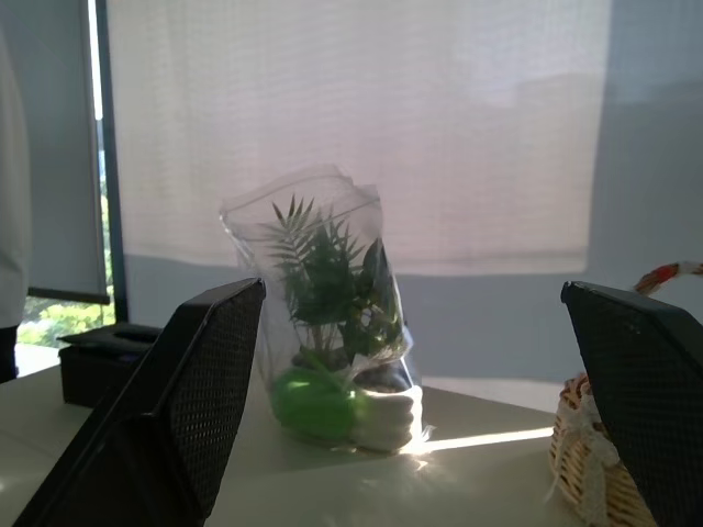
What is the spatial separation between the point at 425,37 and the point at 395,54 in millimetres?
61

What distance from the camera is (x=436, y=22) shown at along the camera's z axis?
786 mm

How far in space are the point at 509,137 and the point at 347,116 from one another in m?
0.315

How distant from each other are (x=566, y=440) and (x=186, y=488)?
409 millimetres

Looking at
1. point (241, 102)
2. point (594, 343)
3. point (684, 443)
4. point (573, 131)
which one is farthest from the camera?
point (241, 102)

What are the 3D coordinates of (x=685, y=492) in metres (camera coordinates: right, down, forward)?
(0.052, 0.035, 0.066)

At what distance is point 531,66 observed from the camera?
746 mm

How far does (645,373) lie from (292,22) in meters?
0.971

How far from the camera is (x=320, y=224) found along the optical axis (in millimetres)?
453

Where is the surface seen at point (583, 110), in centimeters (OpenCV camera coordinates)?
(40.1, -25.9, 72.9)

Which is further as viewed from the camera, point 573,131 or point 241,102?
point 241,102

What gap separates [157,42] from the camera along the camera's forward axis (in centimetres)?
102.1

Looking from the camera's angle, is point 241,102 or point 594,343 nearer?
point 594,343

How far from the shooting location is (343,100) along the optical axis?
873 millimetres

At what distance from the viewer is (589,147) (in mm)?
735

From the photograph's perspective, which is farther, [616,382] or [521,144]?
[521,144]

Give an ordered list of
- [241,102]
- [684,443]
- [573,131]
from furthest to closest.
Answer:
[241,102] > [573,131] > [684,443]

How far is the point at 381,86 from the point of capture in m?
0.841

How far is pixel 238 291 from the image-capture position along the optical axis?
0.289 ft

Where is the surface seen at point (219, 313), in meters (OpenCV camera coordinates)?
(-0.022, 0.009, 0.075)

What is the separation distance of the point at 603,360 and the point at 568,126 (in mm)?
776

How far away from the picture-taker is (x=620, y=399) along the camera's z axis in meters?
0.080

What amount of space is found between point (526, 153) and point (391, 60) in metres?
0.308
